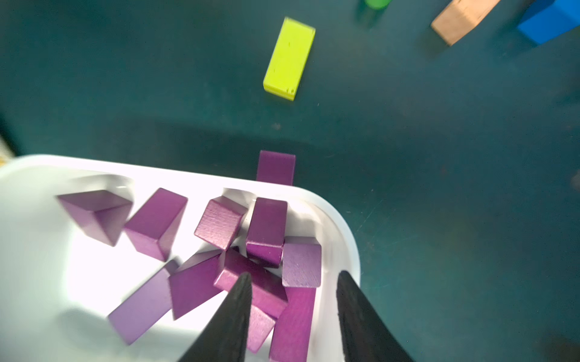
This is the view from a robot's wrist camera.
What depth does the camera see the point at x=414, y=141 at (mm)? Roughly 200 mm from the viewpoint.
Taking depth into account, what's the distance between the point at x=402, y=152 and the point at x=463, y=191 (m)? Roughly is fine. Around 0.07 m, point to point.
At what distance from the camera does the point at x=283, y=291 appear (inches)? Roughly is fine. Depth: 7 in.
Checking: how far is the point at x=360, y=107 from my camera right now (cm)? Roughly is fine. It's roughly 20 cm from the lens.
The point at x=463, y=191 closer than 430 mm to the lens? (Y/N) Y
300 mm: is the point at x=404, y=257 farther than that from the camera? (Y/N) N
